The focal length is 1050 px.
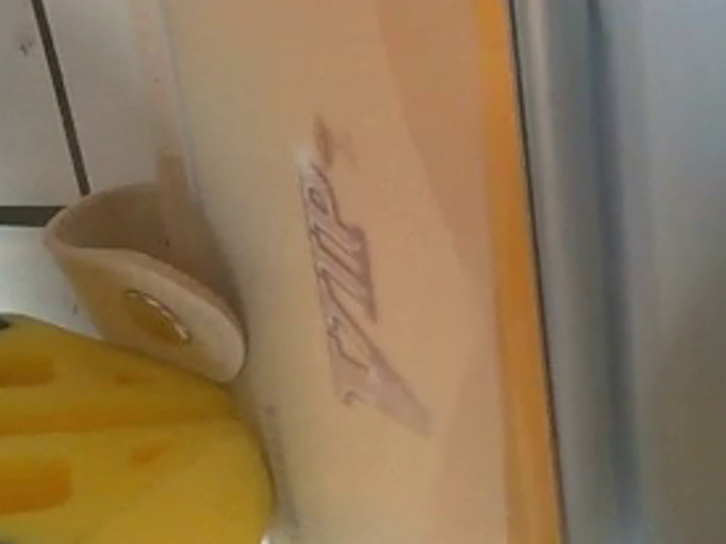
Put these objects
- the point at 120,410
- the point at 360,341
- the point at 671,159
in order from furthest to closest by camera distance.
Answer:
1. the point at 120,410
2. the point at 360,341
3. the point at 671,159

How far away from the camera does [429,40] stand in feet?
0.30

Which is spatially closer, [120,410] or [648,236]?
[648,236]

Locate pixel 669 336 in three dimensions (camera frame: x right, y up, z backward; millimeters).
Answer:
(25, -5, -84)

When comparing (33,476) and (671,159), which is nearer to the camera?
(671,159)

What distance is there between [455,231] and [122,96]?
0.259 feet

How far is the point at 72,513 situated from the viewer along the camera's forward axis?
0.12 metres

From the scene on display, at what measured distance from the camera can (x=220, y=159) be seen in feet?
0.42

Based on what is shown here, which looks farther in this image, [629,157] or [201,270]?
[201,270]

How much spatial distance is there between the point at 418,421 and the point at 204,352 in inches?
1.45

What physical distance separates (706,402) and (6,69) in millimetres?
144

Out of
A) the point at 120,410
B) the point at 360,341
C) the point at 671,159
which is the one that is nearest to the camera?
the point at 671,159

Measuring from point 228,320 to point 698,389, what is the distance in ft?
0.21

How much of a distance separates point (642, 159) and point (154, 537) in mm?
70

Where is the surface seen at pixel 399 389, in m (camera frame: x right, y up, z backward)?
(0.004, -0.012, -0.112)

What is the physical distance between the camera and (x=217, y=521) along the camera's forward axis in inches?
5.10

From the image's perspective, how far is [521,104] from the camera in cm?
8.7

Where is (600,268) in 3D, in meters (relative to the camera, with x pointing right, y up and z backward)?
(0.021, 0.000, -0.088)

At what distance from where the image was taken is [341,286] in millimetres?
114

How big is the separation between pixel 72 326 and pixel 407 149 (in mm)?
114

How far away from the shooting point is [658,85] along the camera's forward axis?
7.9 cm

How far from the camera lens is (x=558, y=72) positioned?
0.08 meters

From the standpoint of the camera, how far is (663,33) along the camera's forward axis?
3.03 inches
